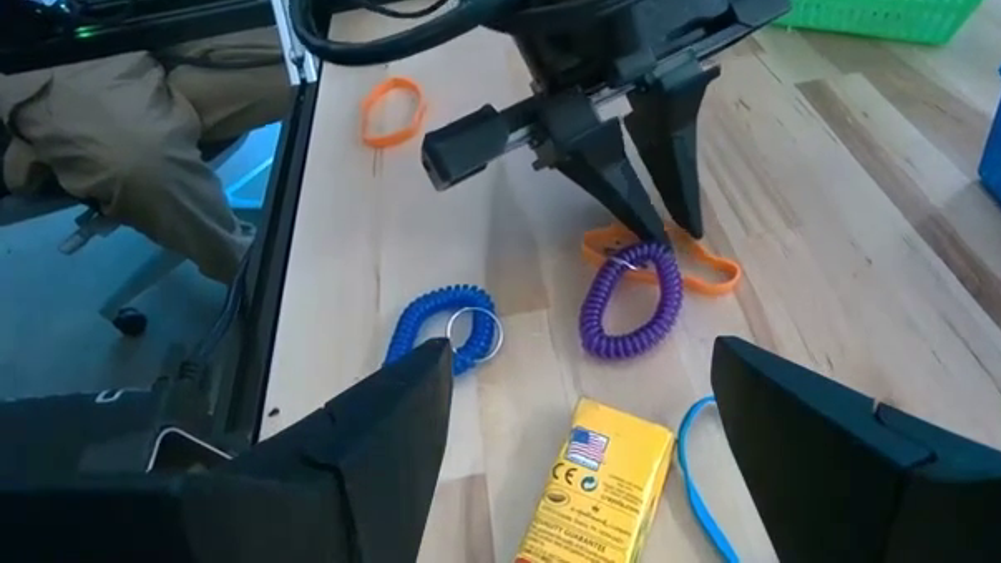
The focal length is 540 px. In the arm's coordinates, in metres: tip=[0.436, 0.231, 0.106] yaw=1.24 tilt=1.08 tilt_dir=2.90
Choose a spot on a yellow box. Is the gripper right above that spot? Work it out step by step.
Yellow box: pixel (595, 510)
Spot straight below the gripper: (623, 503)
Gap right in the image ≈ -0.010 m
Gap up in the image ≈ -0.002 m
Image right, in the arm's axes = (cos(yaw), sin(yaw)) = (cos(1.24), sin(1.24)) = (0.325, 0.946)
Image up, in the arm's axes = (-sin(yaw), cos(yaw)) = (-0.946, 0.325)
Move = gap right · image right + gap up · image up = -0.010 · (0.325, 0.946) + (-0.002) · (-0.946, 0.325) = (-0.001, -0.010) m
Target = tip + move = (0.436, 0.231) + (-0.001, -0.010) = (0.435, 0.221) m
Length of the move = √((-0.001)² + (-0.010)²) = 0.010 m
Lined up (within 0.02 m)? 0.010 < 0.02, so yes
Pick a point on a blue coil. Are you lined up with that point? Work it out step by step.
Blue coil: pixel (462, 296)
Spot straight below the gripper: (623, 503)
Gap right in the image ≈ -0.066 m
Gap up in the image ≈ 0.096 m
Image right, in the arm's axes = (cos(yaw), sin(yaw)) = (cos(1.24), sin(1.24)) = (0.325, 0.946)
Image up, in the arm's axes = (-sin(yaw), cos(yaw)) = (-0.946, 0.325)
Move = gap right · image right + gap up · image up = -0.066 · (0.325, 0.946) + 0.096 · (-0.946, 0.325) = (-0.112, -0.031) m
Target = tip + move = (0.436, 0.231) + (-0.112, -0.031) = (0.324, 0.200) m
Length of the move = √((-0.112)² + (-0.031)²) = 0.116 m
Lined up (within 0.02 m)? 0.116 ≥ 0.02, so no
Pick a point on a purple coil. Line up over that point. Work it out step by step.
Purple coil: pixel (606, 346)
Spot straight below the gripper: (623, 503)
Gap right in the image ≈ -0.002 m
Gap up in the image ≈ 0.066 m
Image right, in the arm's axes = (cos(yaw), sin(yaw)) = (cos(1.24), sin(1.24)) = (0.325, 0.946)
Image up, in the arm's axes = (-sin(yaw), cos(yaw)) = (-0.946, 0.325)
Move = gap right · image right + gap up · image up = -0.002 · (0.325, 0.946) + 0.066 · (-0.946, 0.325) = (-0.063, 0.020) m
Target = tip + move = (0.436, 0.231) + (-0.063, 0.020) = (0.373, 0.251) m
Length of the move = √((-0.063)² + 0.020²) = 0.066 m
Lined up already (within 0.02 m)? 0.066 ≥ 0.02, so no
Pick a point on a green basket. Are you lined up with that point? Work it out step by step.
Green basket: pixel (908, 4)
Spot straight below the gripper: (623, 503)
Gap right in the image ≈ 0.209 m
Gap up in the image ≈ 0.287 m
Image right, in the arm's axes = (cos(yaw), sin(yaw)) = (cos(1.24), sin(1.24)) = (0.325, 0.946)
Image up, in the arm's axes = (-sin(yaw), cos(yaw)) = (-0.946, 0.325)
Move = gap right · image right + gap up · image up = 0.209 · (0.325, 0.946) + 0.287 · (-0.946, 0.325) = (-0.204, 0.291) m
Target = tip + move = (0.436, 0.231) + (-0.204, 0.291) = (0.232, 0.522) m
Length of the move = √((-0.204)² + 0.291²) = 0.355 m
Lined up (within 0.02 m)? 0.355 ≥ 0.02, so no
